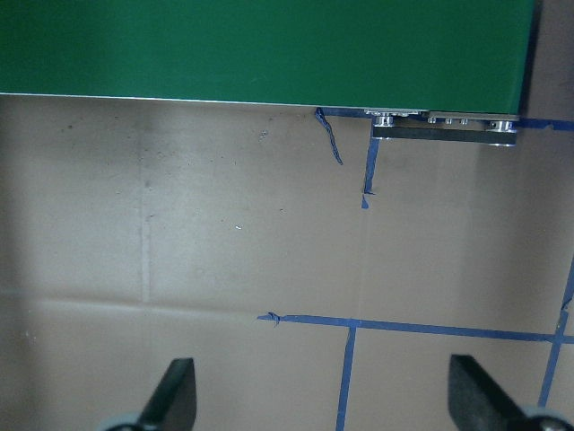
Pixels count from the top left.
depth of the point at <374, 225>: 46.2 centimetres
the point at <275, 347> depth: 50.0 centimetres
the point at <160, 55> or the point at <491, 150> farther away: The point at <491, 150>
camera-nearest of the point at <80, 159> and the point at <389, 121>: The point at <389, 121>
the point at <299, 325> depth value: 49.3 centimetres
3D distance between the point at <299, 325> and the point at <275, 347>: 4.1 centimetres
